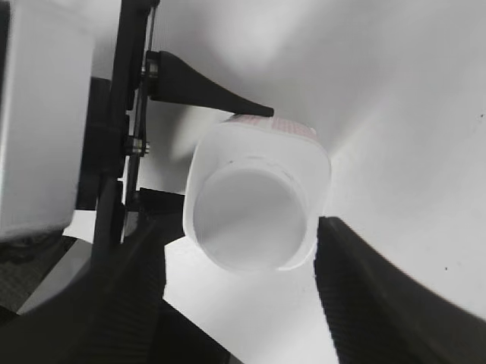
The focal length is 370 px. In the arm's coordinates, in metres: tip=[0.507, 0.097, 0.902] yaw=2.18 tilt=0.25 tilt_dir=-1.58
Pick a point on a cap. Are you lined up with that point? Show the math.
Cap: at (254, 217)
Spot straight below the gripper: (242, 242)
Offset right in the image ≈ 0.003 m
Offset up in the image ≈ 0.008 m
Image right, in the arm's axes = (cos(yaw), sin(yaw)) = (cos(2.18), sin(2.18)) = (-0.572, 0.820)
Image up, in the arm's axes = (-sin(yaw), cos(yaw)) = (-0.820, -0.572)
Move = offset right × image right + offset up × image up = 0.003 × (-0.572, 0.820) + 0.008 × (-0.820, -0.572) = (-0.008, -0.002) m
New position = tip + move = (0.507, 0.097) + (-0.008, -0.002) = (0.499, 0.095) m
Length of the move = √((-0.008)² + (-0.002)²) = 0.008 m
Lined up (within 0.02 m)? 0.008 < 0.02, so yes
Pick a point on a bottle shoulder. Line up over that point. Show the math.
Bottle shoulder: at (303, 159)
Spot straight below the gripper: (242, 242)
Offset right in the image ≈ 0.018 m
Offset up in the image ≈ 0.021 m
Image right, in the arm's axes = (cos(yaw), sin(yaw)) = (cos(2.18), sin(2.18)) = (-0.572, 0.820)
Image up, in the arm's axes = (-sin(yaw), cos(yaw)) = (-0.820, -0.572)
Move = offset right × image right + offset up × image up = 0.018 × (-0.572, 0.820) + 0.021 × (-0.820, -0.572) = (-0.028, 0.003) m
New position = tip + move = (0.507, 0.097) + (-0.028, 0.003) = (0.479, 0.100) m
Length of the move = √((-0.028)² + 0.003²) = 0.028 m
Lined up before the move (within 0.02 m)? 0.028 ≥ 0.02, so no
